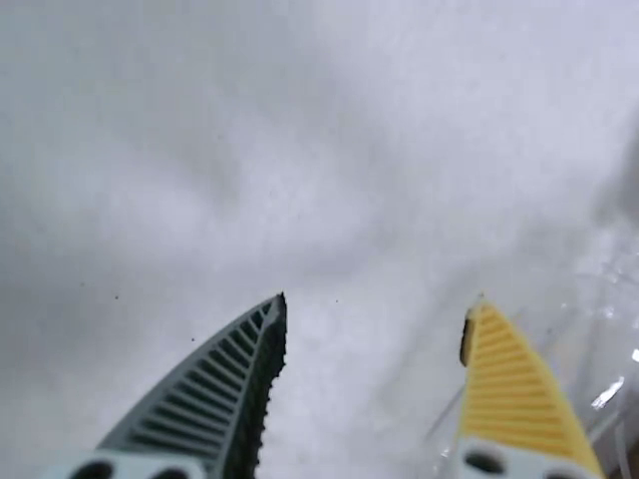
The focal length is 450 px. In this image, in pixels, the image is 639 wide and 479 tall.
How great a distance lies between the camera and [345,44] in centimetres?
12.8

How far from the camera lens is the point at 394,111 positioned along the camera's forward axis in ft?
0.448

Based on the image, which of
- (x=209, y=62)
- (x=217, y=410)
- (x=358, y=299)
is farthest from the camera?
(x=358, y=299)

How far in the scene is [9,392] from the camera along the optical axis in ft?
0.540

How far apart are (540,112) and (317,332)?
10.2 centimetres

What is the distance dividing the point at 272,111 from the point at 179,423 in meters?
0.088

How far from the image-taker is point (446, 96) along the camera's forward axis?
13.6cm

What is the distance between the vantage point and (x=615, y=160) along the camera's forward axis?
14.7 cm

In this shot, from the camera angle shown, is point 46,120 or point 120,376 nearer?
point 46,120

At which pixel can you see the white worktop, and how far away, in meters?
(299,149), 0.138 meters

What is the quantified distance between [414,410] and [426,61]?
0.412ft

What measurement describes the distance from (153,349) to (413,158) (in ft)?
0.359

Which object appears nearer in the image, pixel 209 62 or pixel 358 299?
pixel 209 62

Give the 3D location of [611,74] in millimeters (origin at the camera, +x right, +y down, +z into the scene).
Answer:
(89, -50, 137)

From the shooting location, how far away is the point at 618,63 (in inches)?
5.36

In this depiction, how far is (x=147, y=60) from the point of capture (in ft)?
0.413

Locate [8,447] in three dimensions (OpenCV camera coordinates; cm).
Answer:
(-12.0, 8.0, 17.4)

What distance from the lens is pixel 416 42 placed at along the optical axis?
5.12 inches
